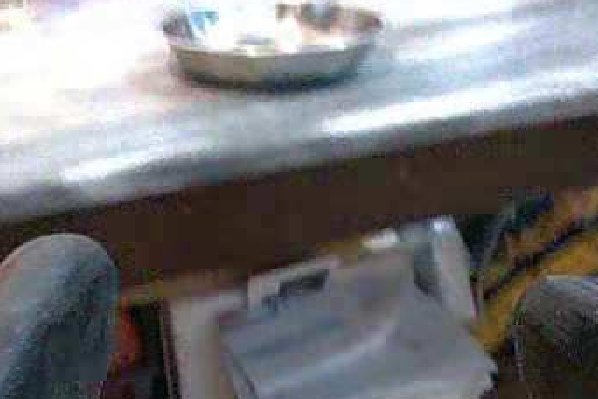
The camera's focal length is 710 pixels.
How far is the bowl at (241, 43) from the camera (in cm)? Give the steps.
Physical span ≈ 13.1 cm
Endpoints: (168, 43), (375, 43)
Span in the image = 375 - 168 = 207 px
Distance = focal length · physical span / span in the image = 710 · 13.1 / 207 = 44.9 cm
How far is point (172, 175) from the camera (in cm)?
36.4
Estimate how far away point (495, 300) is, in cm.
105.8
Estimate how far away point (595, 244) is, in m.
0.92
